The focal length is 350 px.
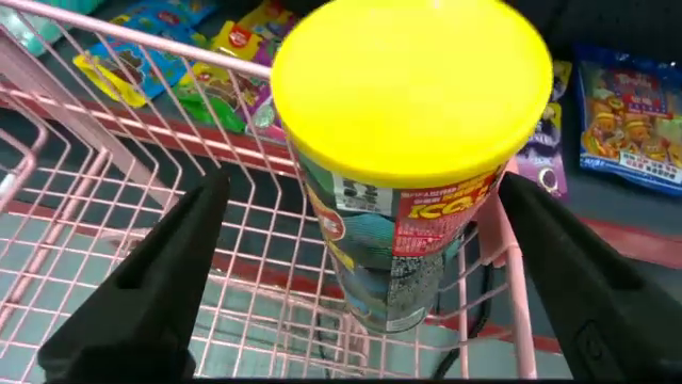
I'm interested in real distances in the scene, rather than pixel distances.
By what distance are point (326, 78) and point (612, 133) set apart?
51.1 centimetres

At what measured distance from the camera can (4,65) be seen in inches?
9.80

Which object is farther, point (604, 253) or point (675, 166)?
point (675, 166)

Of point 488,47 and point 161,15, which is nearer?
point 488,47

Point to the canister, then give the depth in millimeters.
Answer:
(410, 160), 76 millimeters

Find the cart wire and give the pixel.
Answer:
[96,203]

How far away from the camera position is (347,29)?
9.3 cm

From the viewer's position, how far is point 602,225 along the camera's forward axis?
0.420m

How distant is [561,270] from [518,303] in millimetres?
72

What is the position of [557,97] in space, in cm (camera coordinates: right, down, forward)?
(31.7, -15.1, 49.9)

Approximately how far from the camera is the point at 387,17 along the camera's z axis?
93 mm

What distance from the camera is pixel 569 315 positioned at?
8.7 centimetres

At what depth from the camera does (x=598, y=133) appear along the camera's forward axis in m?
0.447

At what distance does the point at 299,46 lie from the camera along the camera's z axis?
0.093m

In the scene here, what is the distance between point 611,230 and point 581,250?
43.2 cm

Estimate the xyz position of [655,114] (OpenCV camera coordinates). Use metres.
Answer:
(0.432, -0.119, 0.469)

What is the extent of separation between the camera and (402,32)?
9.0 centimetres

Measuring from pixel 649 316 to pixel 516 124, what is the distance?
0.047 metres
